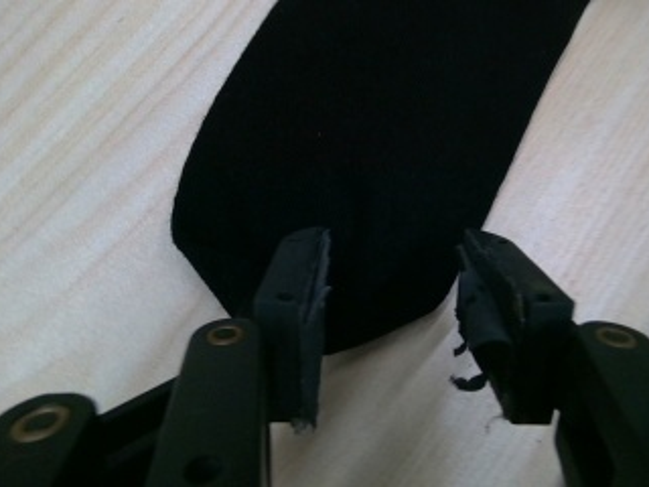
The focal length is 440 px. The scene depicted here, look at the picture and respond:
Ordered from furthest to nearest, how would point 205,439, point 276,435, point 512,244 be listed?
point 276,435 > point 512,244 > point 205,439

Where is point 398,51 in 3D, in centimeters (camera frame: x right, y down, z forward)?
(2.2, -5.6, 12.7)

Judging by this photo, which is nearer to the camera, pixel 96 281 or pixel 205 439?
pixel 205 439

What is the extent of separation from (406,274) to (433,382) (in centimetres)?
3.3

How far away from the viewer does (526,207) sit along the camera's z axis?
0.121 m

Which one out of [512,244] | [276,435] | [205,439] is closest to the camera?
[205,439]

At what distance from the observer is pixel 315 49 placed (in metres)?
0.125

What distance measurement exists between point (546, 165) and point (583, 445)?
8.4 centimetres

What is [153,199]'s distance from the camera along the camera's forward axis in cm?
12.0

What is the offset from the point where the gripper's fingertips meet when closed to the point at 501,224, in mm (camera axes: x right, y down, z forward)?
(32, -13, 7)

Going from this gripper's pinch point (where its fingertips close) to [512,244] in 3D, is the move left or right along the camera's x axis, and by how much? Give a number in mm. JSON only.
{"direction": "right", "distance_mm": 20}

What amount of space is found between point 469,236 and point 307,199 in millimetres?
37

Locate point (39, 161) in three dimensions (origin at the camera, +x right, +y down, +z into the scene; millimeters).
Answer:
(-75, -22, 121)

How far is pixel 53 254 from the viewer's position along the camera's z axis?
11.7 centimetres

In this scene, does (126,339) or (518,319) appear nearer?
(518,319)

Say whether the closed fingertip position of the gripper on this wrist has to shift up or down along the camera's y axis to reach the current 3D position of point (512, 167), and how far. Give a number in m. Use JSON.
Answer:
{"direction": "up", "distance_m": 0.029}

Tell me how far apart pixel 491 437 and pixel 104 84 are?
14.0 centimetres

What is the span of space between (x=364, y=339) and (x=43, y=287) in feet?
0.269

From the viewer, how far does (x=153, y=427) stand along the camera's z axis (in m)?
0.067

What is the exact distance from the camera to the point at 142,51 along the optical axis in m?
0.126

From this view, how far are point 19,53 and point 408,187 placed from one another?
112 mm

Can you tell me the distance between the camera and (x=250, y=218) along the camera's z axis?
0.101 m

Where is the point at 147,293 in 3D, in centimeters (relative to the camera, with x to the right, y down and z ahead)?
(-4.5, 1.3, 11.6)

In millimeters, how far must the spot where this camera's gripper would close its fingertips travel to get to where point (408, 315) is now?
12

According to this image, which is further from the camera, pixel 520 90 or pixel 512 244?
pixel 520 90

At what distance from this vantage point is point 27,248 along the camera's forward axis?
117mm

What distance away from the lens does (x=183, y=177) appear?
0.377 ft
